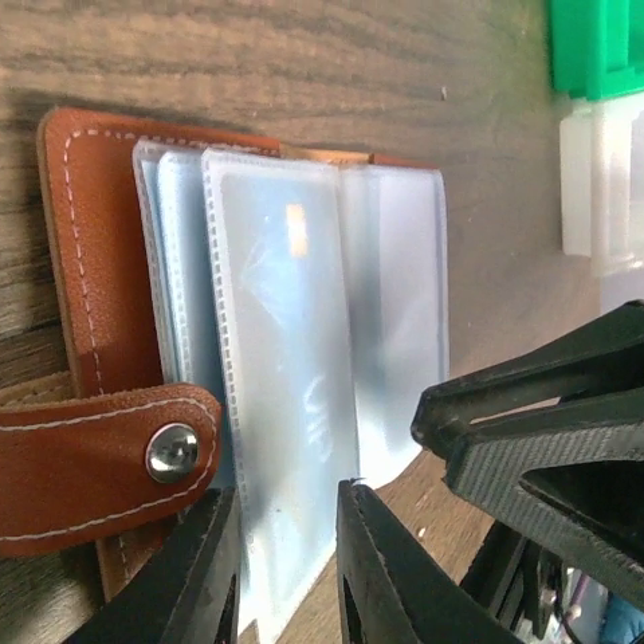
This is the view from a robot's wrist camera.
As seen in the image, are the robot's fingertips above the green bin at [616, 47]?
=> no
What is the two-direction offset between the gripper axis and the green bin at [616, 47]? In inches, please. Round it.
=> right 8 in, up 4 in
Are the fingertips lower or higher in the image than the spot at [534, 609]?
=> higher
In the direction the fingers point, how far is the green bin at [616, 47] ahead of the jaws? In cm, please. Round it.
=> 30 cm
